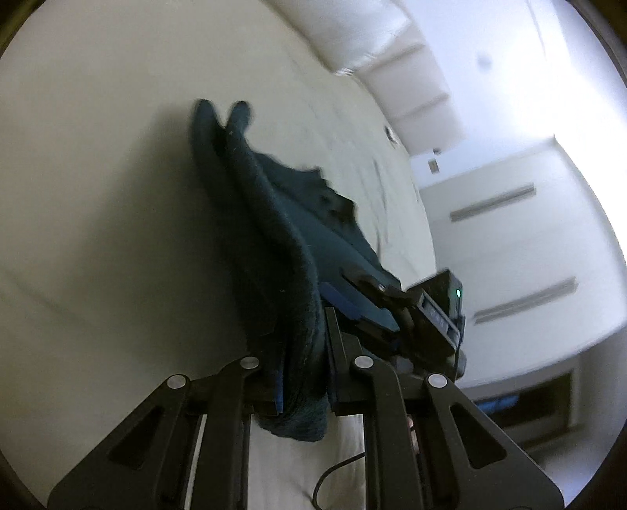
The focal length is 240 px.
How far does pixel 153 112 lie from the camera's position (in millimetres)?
163

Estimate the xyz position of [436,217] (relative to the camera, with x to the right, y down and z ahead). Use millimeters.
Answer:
(1307, -378, 2212)

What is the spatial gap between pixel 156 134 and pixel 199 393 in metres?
0.207

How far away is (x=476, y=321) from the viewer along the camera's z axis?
171.2 centimetres

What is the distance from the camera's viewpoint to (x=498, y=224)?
1783 millimetres

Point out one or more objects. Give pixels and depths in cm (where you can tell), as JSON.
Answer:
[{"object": "cream bedsheet", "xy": [98, 196]}, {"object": "dark teal knitted garment", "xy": [274, 235], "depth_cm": 12.5}]

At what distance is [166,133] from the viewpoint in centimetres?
17.4

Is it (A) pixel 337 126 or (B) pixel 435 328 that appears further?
(A) pixel 337 126

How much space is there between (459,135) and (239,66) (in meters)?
2.382

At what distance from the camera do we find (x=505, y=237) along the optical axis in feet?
5.617

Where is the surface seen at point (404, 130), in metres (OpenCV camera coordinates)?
(0.874, -1.132, 1.877)

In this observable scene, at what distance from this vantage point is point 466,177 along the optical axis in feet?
6.865

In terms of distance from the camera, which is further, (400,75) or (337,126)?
(400,75)

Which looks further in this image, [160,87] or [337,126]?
[337,126]

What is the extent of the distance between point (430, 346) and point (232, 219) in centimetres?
19.0

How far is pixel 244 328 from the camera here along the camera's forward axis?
0.192 metres

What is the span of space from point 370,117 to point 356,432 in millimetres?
1308

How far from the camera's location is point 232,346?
0.591 feet
